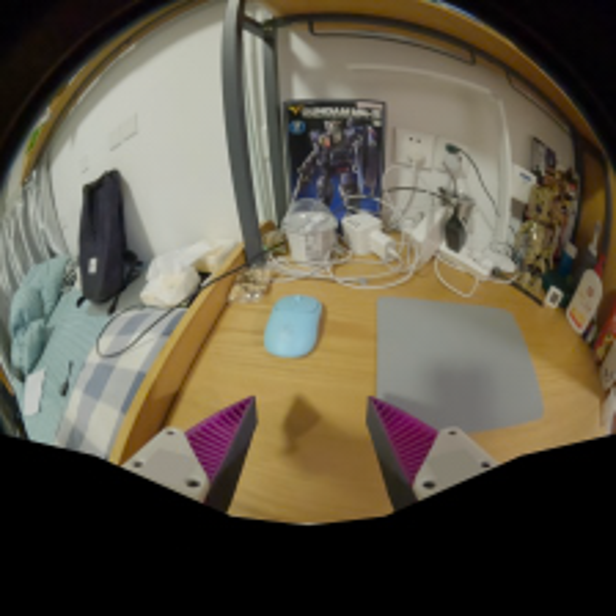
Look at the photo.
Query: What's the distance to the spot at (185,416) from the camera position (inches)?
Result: 9.1 inches
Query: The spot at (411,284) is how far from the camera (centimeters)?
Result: 38.1 centimeters
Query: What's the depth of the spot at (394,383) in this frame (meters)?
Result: 0.251 meters
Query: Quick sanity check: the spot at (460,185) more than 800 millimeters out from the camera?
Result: no
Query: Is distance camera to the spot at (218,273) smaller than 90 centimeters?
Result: yes
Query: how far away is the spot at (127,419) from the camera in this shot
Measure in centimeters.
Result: 17.4 centimeters
